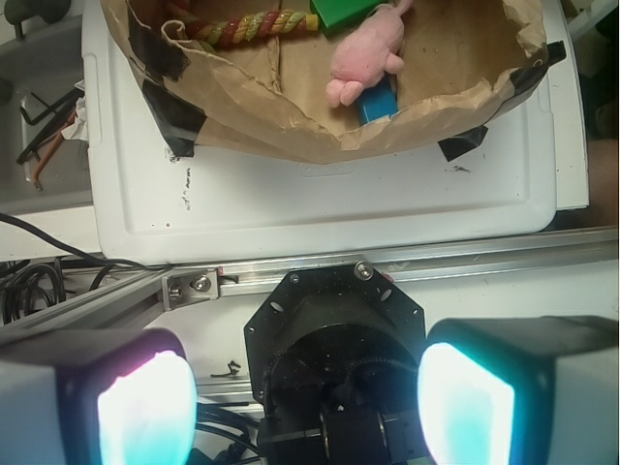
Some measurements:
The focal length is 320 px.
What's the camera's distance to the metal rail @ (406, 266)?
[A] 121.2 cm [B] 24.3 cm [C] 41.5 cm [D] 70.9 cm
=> B
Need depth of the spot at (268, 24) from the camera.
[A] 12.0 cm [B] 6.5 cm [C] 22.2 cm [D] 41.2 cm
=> C
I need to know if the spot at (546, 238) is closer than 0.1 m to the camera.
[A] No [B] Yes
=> A
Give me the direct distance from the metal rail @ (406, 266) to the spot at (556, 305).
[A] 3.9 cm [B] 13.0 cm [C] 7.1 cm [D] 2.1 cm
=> B
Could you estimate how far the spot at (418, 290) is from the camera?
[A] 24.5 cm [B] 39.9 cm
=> A
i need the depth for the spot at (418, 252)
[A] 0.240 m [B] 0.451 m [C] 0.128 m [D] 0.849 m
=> A
